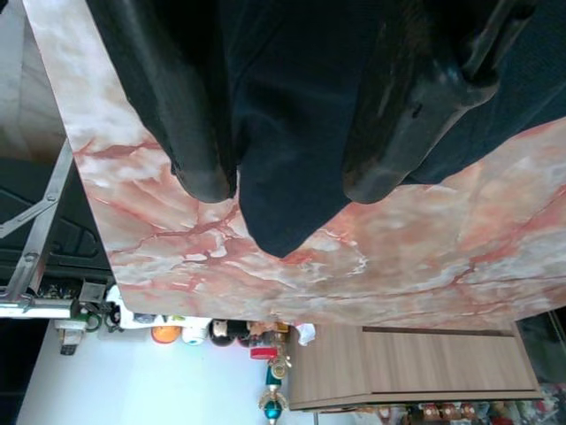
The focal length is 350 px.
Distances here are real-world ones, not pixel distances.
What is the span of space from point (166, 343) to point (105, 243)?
1.04 metres

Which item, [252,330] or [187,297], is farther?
[252,330]

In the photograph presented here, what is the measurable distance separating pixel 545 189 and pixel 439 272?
0.20 metres

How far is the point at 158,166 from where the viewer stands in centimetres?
24.7

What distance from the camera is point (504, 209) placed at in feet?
1.06

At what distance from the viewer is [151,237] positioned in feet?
1.15

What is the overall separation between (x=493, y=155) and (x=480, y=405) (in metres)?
1.10

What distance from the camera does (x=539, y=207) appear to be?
32.2 cm

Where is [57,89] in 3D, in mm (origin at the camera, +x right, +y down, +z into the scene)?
(-122, -70, 187)

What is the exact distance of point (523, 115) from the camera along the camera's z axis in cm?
20.2

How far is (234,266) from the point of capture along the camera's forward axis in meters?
0.42

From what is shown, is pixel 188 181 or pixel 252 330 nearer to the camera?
pixel 188 181

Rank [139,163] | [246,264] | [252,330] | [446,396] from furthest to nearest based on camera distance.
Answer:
[252,330] > [446,396] > [246,264] > [139,163]

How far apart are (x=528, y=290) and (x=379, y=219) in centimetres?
41.1

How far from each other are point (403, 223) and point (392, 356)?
2.346 feet

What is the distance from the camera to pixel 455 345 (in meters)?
1.02

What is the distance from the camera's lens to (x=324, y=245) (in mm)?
382

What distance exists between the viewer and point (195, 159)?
0.07 meters

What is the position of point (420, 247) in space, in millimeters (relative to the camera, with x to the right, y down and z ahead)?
(155, 32, 395)

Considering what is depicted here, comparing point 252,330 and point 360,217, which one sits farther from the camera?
point 252,330

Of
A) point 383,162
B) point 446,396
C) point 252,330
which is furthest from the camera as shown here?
point 252,330

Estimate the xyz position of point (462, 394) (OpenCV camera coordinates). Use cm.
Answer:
(49.2, 47.8, 95.1)
